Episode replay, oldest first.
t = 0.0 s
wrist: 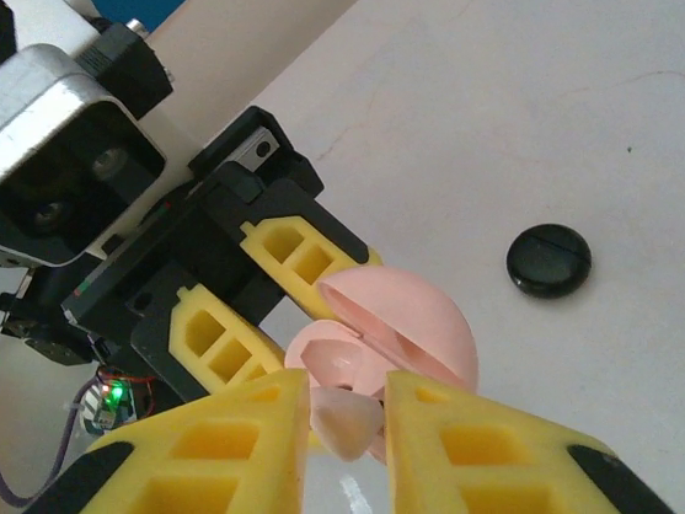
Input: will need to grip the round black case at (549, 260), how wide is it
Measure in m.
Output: 0.049m
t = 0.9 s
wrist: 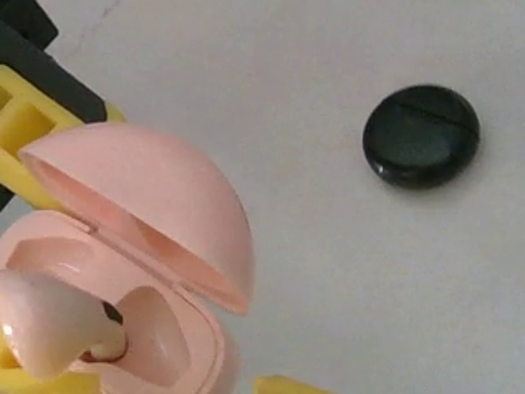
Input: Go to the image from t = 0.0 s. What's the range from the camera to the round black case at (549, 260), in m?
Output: 0.294m
